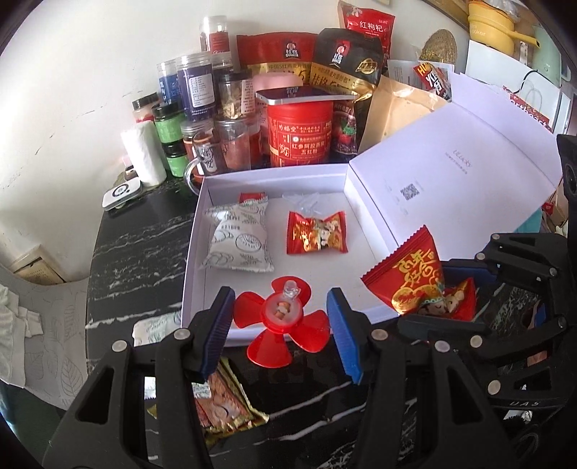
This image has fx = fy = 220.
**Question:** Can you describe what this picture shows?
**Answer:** A gripper with blue fingers is near a red propeller-shaped object, in front of an open white box holding a few packets, with jars and bags behind it and a black robot gripper on the right holding a red packet.

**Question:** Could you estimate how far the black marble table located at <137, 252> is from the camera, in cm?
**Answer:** 30.4 cm

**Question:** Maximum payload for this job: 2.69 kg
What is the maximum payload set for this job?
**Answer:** The maximum payload is 2.69 kg.

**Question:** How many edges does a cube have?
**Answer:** Twelve edges

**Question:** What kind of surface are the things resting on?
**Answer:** A black surface with small white marks

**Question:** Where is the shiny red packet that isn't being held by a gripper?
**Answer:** It is inside the open white box.

